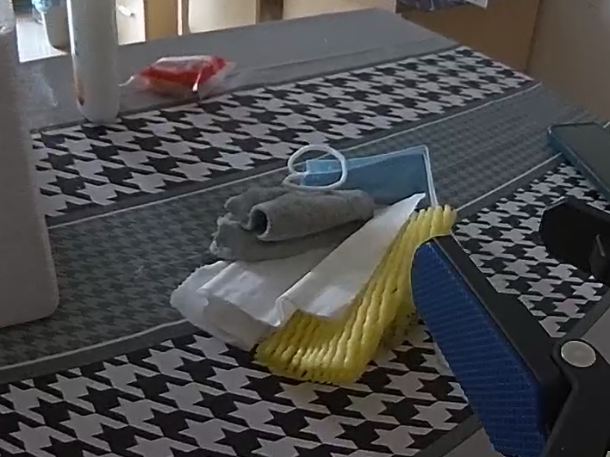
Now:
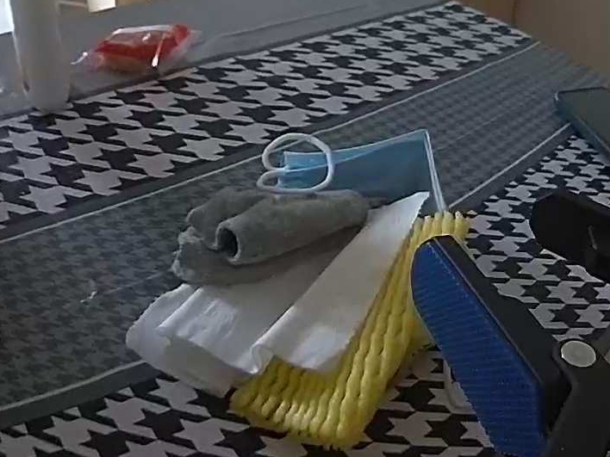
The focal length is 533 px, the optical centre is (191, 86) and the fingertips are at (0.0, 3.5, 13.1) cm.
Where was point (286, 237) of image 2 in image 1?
[307, 221]
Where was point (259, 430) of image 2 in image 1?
[279, 378]
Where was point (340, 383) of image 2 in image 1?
[347, 328]
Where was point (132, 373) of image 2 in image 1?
[173, 329]
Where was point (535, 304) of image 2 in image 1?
[517, 295]
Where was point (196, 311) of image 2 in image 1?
[230, 279]
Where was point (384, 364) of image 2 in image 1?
[382, 314]
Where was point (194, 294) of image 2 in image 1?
[228, 267]
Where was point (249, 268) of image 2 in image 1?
[275, 245]
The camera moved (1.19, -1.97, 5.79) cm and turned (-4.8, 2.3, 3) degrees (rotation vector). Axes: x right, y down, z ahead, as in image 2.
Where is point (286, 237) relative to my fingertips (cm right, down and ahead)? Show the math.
Same point in image 1: (307, 221)
Lens distortion: small
Corrected for the turn = (307, 221) rotated by (4.8, -2.3, -3) degrees = (289, 168)
Shift in y = 168 − 237 = -69 px
Pixels from centre = 168 − 86 = 82 px
Depth = (focal length × move down − pixels from centre × move ahead) ÷ shift = (533 × (-1.97) − 82 × 5.79) ÷ (-69) = (-1050.01 − 474.78) ÷ (-69) = -1524.79 ÷ (-69) = 22.1 cm
Right of the camera ≈ 4.1 cm
Down from the camera ≈ 6.5 cm
Offset = (right, down, depth) − fingertips = (4.1, 6.5, 22.1) − (0.0, 3.5, 13.1) = (4.1, 3.0, 9.0) cm
Would closing now pinch that exact spot? no
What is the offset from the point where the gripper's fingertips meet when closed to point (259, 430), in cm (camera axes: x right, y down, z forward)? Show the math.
Same point in image 1: (279, 378)
Lens distortion: too large to triangulate
Depth ≈ 18.0 cm
Right of the camera ≈ 2.7 cm
Down from the camera ≈ 13.8 cm
Offset = (right, down, depth) − fingertips = (2.7, 13.8, 18.0) − (0.0, 3.5, 13.1) = (2.7, 10.3, 4.9) cm
Would closing now pinch that exact spot? no
